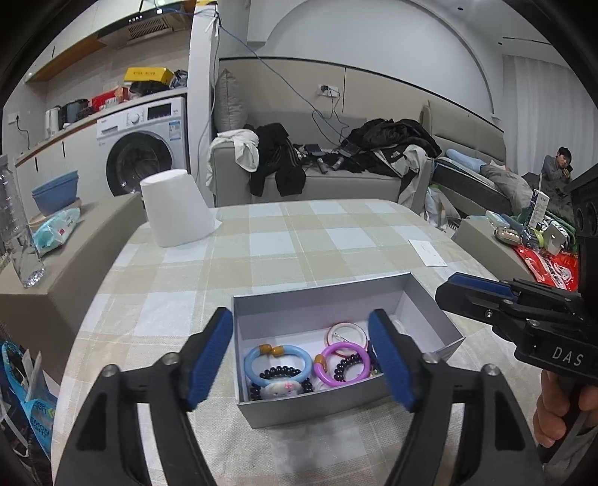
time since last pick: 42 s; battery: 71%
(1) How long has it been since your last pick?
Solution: 42 s
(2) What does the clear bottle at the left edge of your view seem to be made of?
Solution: Clear plastic
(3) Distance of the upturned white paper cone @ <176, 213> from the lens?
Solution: 0.345m
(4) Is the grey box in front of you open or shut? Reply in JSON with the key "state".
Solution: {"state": "open"}
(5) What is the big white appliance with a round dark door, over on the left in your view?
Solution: It's a washing machine.
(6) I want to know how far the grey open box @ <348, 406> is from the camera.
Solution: 0.152m
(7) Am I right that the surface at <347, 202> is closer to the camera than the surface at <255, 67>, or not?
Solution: yes
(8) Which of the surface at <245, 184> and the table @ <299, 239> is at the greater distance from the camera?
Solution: the surface at <245, 184>
